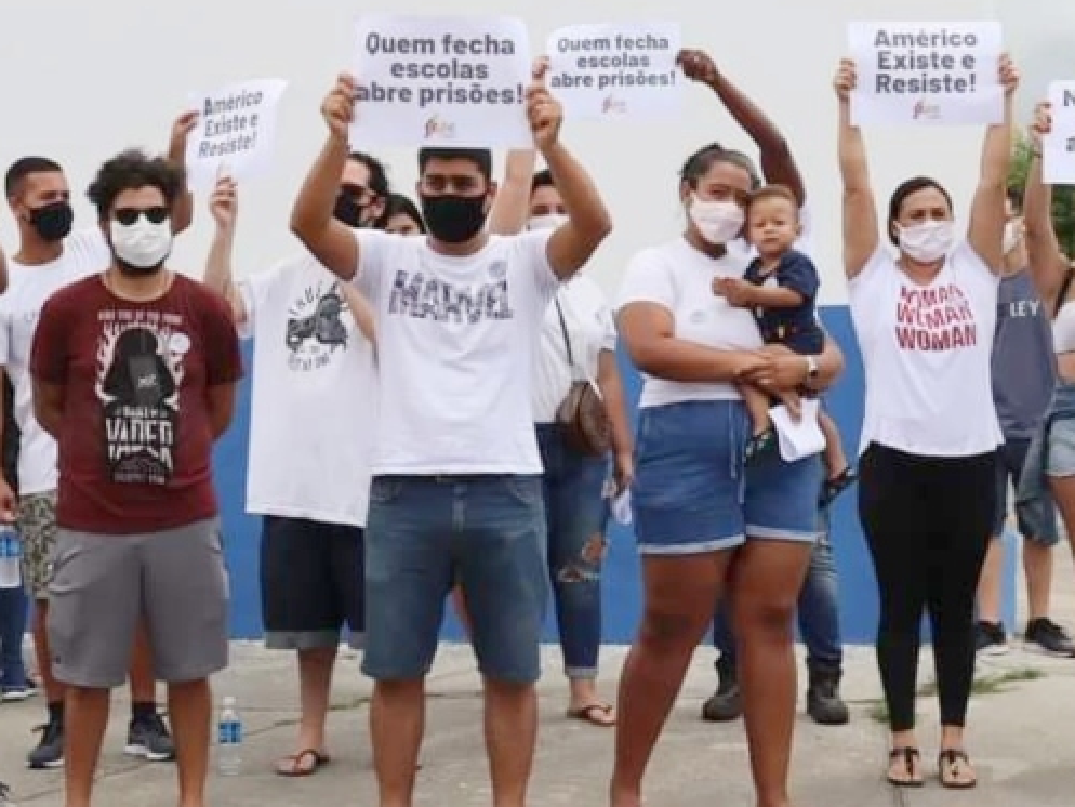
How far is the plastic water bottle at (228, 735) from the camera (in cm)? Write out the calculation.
Edge pixels: (229, 695), (229, 774)
Actual size ≈ 27.5 cm
Size in pixels = 774 - 695 = 79 px
Focal length ≈ 1980 px
Depth = focal length · actual size / size in pixels = 1980 · 27.5 / 79 = 689.2 cm
